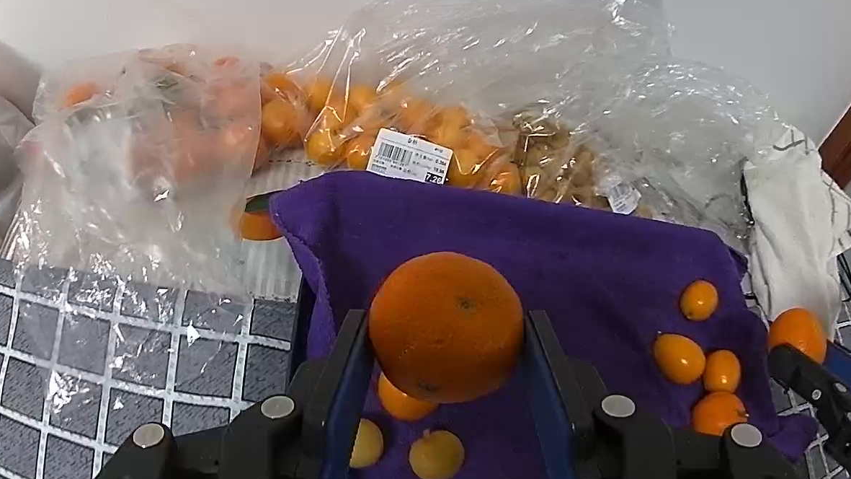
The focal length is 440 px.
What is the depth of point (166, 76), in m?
0.244
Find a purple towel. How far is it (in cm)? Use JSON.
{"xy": [607, 276], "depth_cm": 32.0}
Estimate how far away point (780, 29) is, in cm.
36.1
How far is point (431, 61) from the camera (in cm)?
32.5
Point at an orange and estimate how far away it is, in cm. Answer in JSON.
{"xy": [447, 325], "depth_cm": 10.3}
